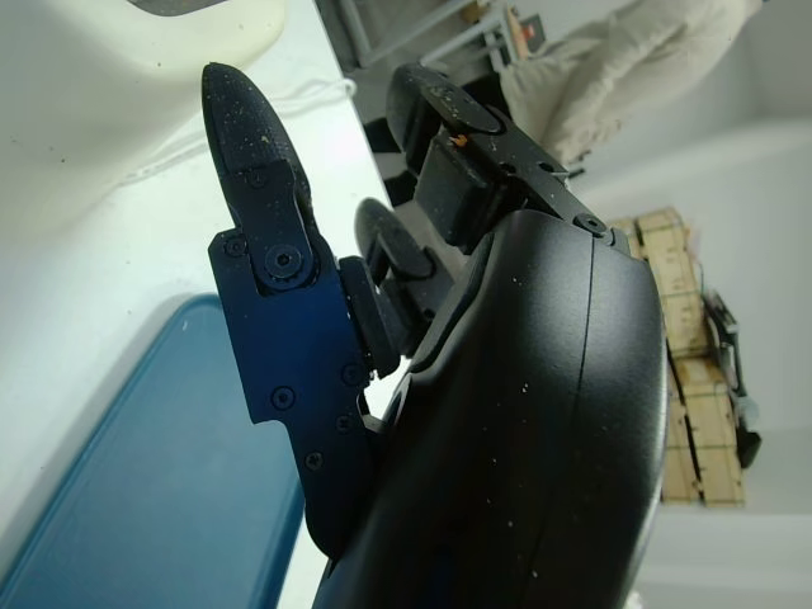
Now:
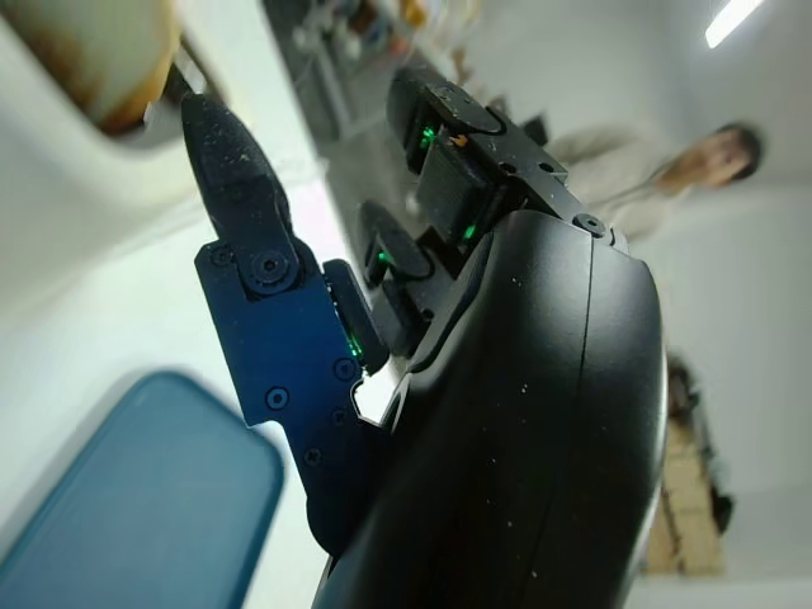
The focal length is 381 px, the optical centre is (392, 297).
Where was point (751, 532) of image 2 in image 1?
[775, 468]
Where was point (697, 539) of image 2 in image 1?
[719, 473]
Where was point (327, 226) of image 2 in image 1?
[358, 151]
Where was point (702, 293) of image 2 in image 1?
[748, 228]
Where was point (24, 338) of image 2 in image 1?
[57, 260]
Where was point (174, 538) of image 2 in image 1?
[228, 462]
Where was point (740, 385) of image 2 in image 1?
[779, 324]
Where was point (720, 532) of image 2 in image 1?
[743, 467]
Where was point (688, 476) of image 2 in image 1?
[716, 413]
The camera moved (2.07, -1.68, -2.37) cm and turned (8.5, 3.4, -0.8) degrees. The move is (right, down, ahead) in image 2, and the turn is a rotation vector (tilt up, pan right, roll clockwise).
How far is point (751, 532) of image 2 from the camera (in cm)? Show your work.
Match in image 1: (775, 468)
Lens distortion: too large to triangulate
Depth ~ 252.4 cm
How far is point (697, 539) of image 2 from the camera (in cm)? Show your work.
Match in image 1: (719, 473)
Lens distortion: small
With the camera's turn undone = (719, 473) rotated by (-8.5, -3.4, 0.8) degrees = (704, 541)
Disparity in x = 704 - 697 = 7 px, too small to triangulate
Depth ~ 237.6 cm
